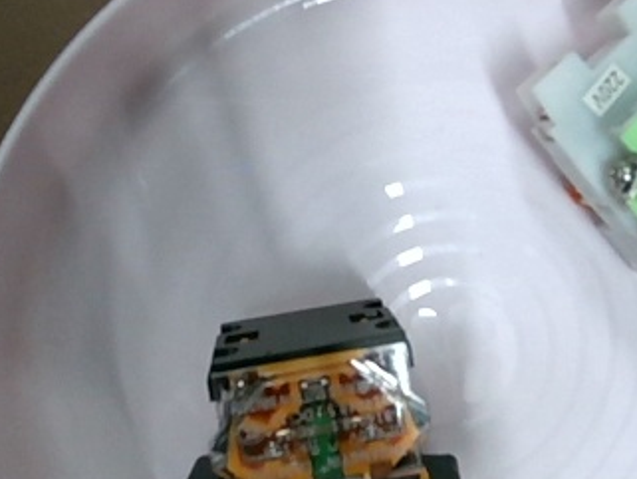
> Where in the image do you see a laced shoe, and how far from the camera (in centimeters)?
This image doesn't seem to have a laced shoe in it.
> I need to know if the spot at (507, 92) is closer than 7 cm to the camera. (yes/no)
No.
